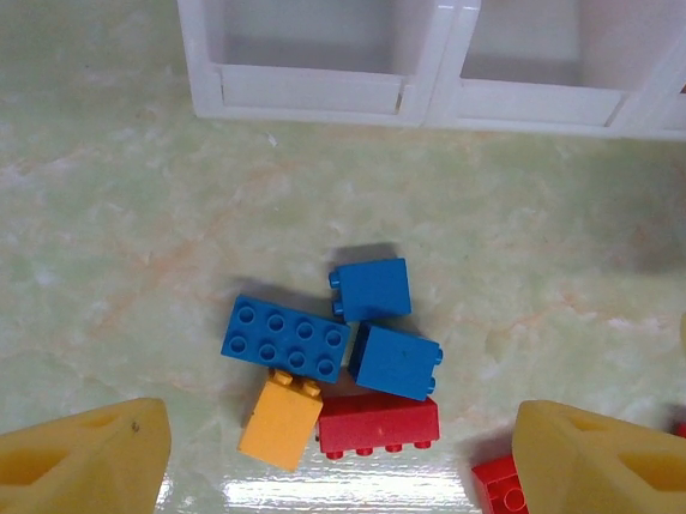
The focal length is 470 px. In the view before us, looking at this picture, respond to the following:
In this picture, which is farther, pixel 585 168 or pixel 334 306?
pixel 585 168

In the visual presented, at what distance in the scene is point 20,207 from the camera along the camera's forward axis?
25.4 cm

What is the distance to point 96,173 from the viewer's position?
0.259 meters

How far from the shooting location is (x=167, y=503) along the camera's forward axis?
263 millimetres

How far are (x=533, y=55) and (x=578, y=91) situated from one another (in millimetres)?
56

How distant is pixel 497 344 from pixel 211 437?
0.580 feet

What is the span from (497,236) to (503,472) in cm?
13.6

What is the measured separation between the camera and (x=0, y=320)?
0.252 meters

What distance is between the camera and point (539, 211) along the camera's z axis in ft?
0.963

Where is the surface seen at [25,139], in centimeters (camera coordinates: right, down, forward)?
(-17.5, -6.5, 25.4)

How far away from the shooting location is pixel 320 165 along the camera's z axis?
27.6 cm

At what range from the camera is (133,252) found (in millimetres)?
262

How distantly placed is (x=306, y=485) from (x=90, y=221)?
0.194 metres

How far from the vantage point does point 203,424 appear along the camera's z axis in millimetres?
266

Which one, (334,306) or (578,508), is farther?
(334,306)

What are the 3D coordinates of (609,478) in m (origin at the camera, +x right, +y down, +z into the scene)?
(0.036, 0.030, 0.064)

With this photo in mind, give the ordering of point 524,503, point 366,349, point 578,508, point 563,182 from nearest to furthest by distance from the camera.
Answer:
point 578,508 → point 366,349 → point 524,503 → point 563,182

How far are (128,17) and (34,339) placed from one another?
18.8 centimetres

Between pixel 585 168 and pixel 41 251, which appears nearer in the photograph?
pixel 41 251

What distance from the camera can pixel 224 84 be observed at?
9.00 inches

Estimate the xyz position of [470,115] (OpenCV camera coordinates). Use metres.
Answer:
(0.068, -0.076, 0.251)

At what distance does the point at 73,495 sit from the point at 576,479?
72mm

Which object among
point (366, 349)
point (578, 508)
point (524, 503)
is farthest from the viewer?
point (524, 503)
